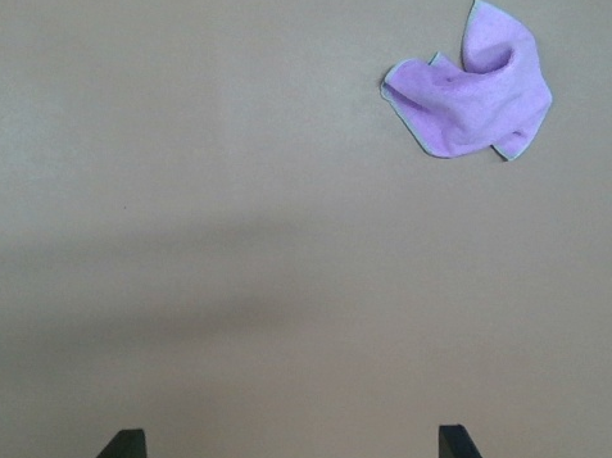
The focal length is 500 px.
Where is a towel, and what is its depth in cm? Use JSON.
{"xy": [494, 103], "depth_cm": 56.8}
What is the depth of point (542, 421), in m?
0.66
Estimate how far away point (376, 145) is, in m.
0.59
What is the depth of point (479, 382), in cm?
65.1
